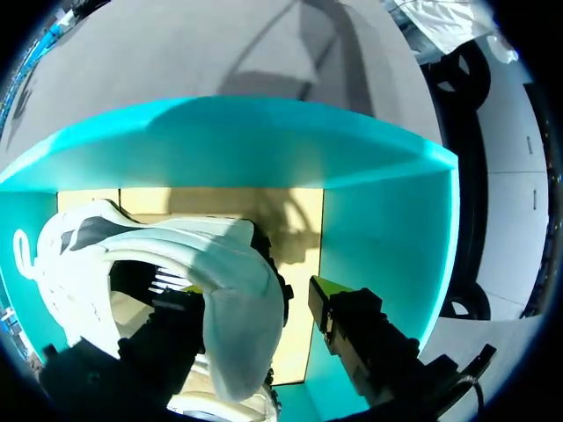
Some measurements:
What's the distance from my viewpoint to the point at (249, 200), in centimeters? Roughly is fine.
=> about 17 centimeters
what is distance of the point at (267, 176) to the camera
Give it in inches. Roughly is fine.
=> about 4 inches
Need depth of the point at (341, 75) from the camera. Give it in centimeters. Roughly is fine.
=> about 18 centimeters
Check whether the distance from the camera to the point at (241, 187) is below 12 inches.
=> yes
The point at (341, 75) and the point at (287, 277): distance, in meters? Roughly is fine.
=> about 0.26 meters
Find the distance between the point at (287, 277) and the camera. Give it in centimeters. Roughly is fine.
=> about 18 centimeters
